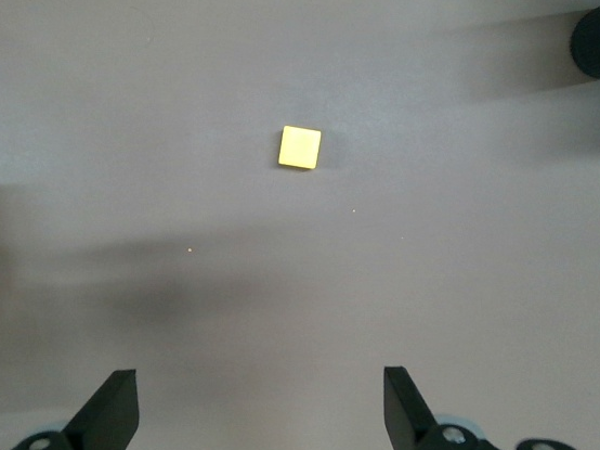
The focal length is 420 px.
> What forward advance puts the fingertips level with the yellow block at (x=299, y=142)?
39.3 cm.
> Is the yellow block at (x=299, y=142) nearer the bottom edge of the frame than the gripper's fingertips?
No.
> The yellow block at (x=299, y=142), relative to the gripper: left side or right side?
Right.
